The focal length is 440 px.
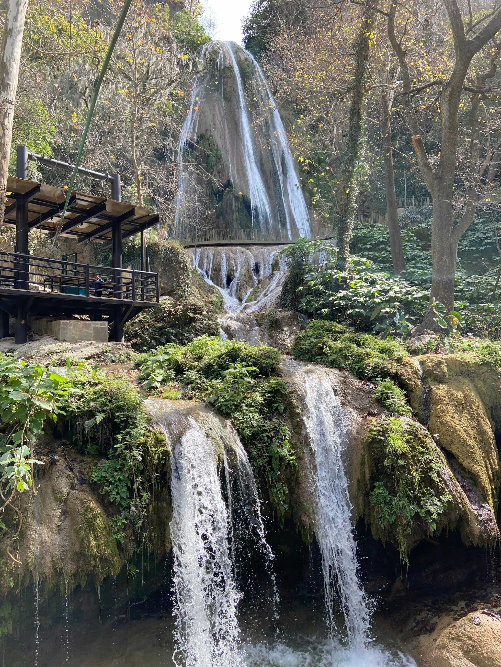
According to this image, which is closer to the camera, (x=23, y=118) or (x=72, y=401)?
(x=72, y=401)

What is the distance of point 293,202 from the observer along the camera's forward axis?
27.4m

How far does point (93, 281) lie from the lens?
11.3 metres

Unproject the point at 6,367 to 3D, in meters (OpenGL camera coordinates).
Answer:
(-3.32, -0.47, -6.03)

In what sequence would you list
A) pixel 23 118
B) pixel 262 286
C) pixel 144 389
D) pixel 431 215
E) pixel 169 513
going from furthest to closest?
pixel 431 215
pixel 262 286
pixel 23 118
pixel 144 389
pixel 169 513

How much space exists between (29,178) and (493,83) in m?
20.2

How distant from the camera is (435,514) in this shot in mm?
6535

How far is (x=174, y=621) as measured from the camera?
19.7ft

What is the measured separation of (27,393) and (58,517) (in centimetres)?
160

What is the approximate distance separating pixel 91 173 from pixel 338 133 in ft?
48.3

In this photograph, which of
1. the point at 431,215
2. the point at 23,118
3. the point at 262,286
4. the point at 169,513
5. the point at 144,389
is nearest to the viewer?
the point at 169,513

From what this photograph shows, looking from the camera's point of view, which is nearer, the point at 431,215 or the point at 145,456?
the point at 145,456

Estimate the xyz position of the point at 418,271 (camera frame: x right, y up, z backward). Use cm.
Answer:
(602, 222, -1593)

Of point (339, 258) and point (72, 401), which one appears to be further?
point (339, 258)

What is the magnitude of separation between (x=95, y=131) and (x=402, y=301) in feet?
44.4

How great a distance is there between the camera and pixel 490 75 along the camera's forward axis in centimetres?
1294

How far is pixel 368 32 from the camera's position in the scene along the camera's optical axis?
43.9 ft

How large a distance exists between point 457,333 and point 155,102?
1498 cm

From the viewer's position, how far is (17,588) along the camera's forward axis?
5000 millimetres

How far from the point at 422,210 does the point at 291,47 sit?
9.87 m

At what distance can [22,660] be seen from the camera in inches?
203

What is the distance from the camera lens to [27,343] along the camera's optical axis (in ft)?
33.7

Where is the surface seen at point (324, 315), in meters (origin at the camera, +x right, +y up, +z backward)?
(2.21, 0.54, -13.17)
